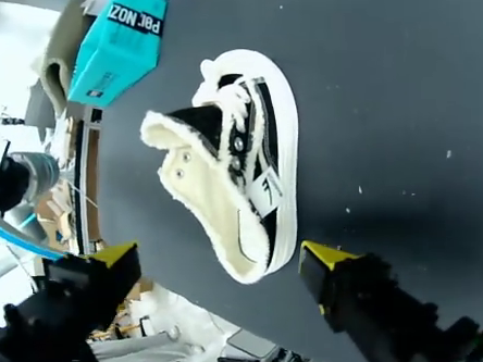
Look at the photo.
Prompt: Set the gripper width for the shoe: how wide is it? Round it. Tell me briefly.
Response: Looks like 15 centimeters.

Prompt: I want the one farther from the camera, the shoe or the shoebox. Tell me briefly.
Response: Probably the shoebox.

